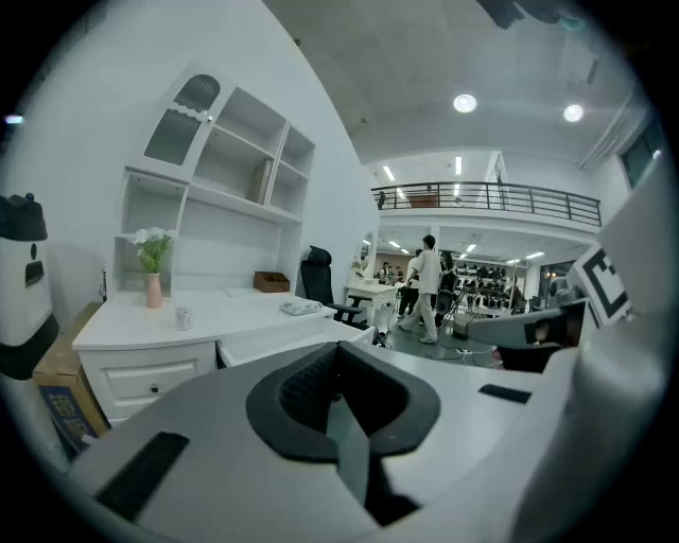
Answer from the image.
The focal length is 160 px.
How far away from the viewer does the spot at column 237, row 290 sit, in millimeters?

I'd estimate 873 millimeters.

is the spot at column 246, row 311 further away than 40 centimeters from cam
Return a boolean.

True

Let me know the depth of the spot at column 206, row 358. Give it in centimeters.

Around 34 centimeters.

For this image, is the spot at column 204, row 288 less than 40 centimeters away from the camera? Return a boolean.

False

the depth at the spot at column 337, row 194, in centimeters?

Approximately 167 centimeters.

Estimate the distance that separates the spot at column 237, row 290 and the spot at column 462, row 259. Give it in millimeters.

Roughly 6004 millimeters in a straight line.

